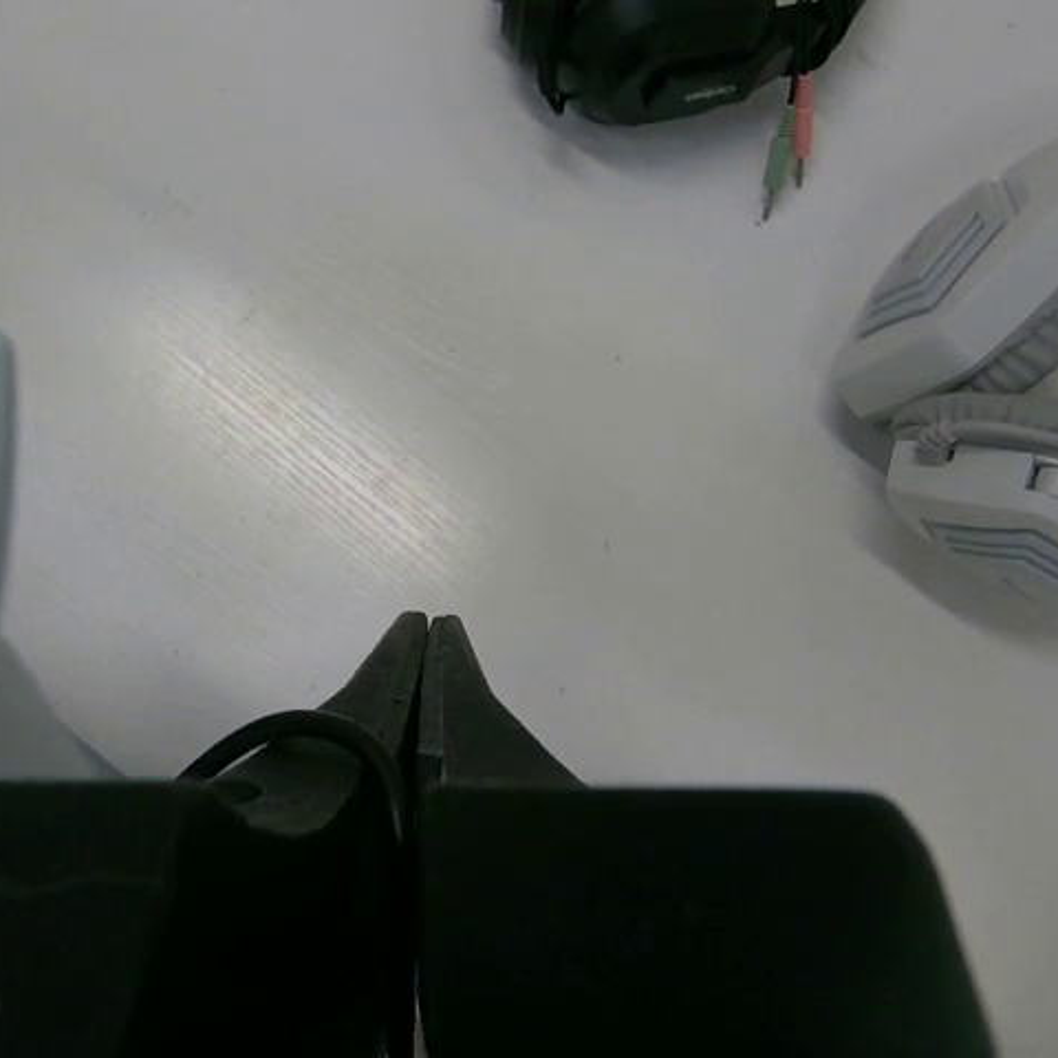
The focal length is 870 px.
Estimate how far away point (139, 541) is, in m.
0.368
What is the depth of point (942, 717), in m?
0.351
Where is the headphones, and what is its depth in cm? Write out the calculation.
Pixel: (627, 60)
Endpoints: (523, 62), (823, 62)
Apparent span = 823 - 523 = 300 px
Real span: about 12.7 cm
Distance = focal length * real span / apparent span = 870 * 12.7 / 300 = 36.8 cm
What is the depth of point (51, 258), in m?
0.387
